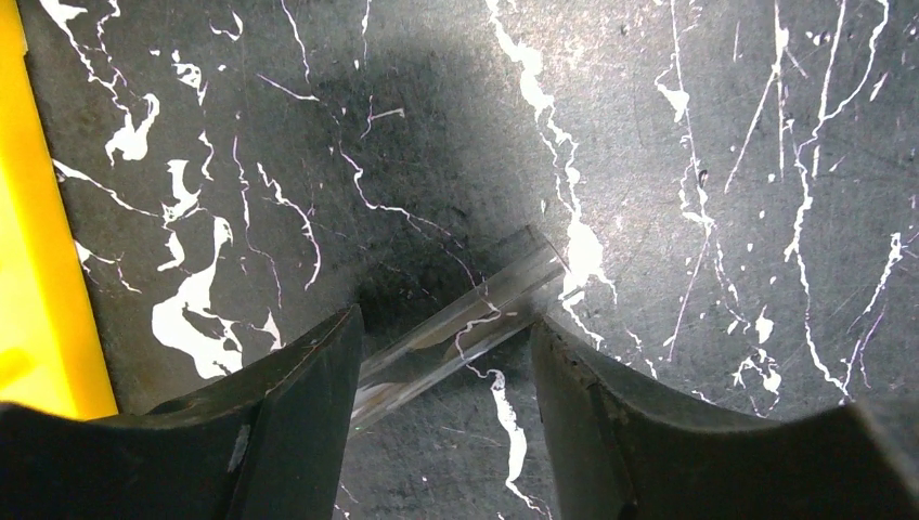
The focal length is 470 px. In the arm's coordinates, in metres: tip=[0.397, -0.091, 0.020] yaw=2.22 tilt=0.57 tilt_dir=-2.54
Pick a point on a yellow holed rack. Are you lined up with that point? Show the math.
Yellow holed rack: pixel (52, 363)
Going straight down, the gripper lands at: (443, 317)
Gap right in the picture ≈ -0.117 m
Gap up in the picture ≈ -0.009 m
Picture right, in the arm's axes = (cos(yaw), sin(yaw)) = (cos(2.22), sin(2.22)) = (-0.605, 0.797)
Picture up, in the arm's axes = (-sin(yaw), cos(yaw)) = (-0.797, -0.605)
Move = gap right × picture right + gap up × picture up = -0.117 × (-0.605, 0.797) + (-0.009) × (-0.797, -0.605) = (0.078, -0.088) m
Target = tip + move = (0.397, -0.091) + (0.078, -0.088) = (0.475, -0.179) m
Length of the move = √(0.078² + (-0.088)²) = 0.118 m
Lined up (within 0.02 m)? 0.118 ≥ 0.02, so no
